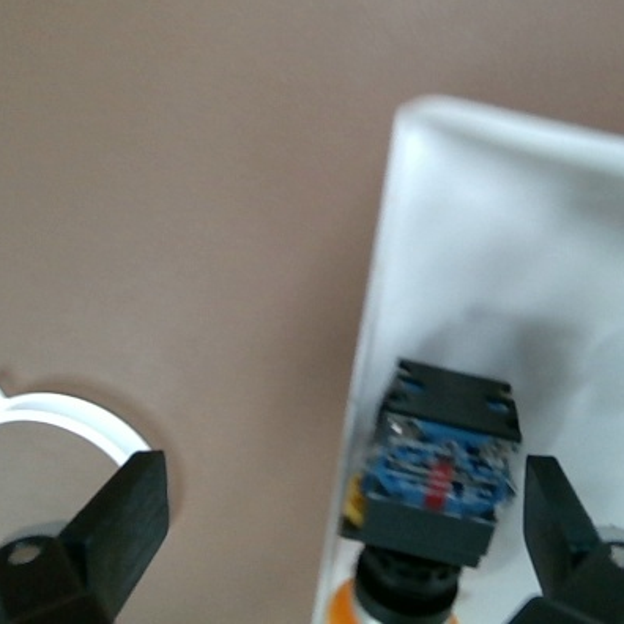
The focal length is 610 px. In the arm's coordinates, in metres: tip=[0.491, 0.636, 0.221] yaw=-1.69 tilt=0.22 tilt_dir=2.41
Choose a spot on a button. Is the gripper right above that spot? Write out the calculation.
Button: at (434, 473)
Where the gripper would land: (367, 413)
Offset right in the picture: about 0.022 m
Offset up in the picture: about 0.001 m
Picture right, in the arm's axes = (cos(yaw), sin(yaw)) = (cos(-1.69), sin(-1.69)) = (-0.119, -0.993)
Picture up, in the arm's axes = (-sin(yaw), cos(yaw)) = (0.993, -0.119)
Move = offset right * picture right + offset up * picture up = 0.022 * (-0.119, -0.993) + 0.001 * (0.993, -0.119) = (-0.002, -0.022) m
Target = tip + move = (0.491, 0.636) + (-0.002, -0.022) = (0.489, 0.614) m
Distance to move = sqrt((-0.002)^2 + (-0.022)^2) = 0.022 m
Lined up (within 0.02 m)? 0.022 >= 0.02, so no
